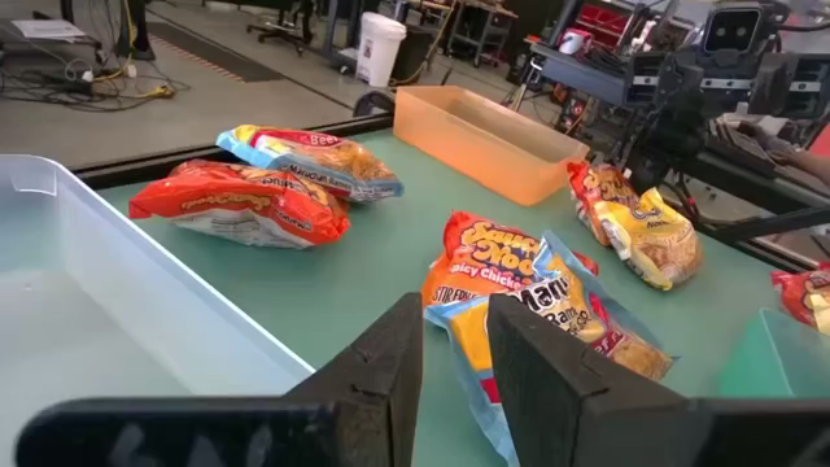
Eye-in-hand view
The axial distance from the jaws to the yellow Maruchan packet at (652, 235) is 349mm.
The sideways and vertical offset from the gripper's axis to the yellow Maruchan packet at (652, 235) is 253mm right and 103mm down.
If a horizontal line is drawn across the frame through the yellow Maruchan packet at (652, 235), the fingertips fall below it.
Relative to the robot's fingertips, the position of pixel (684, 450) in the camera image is lower.
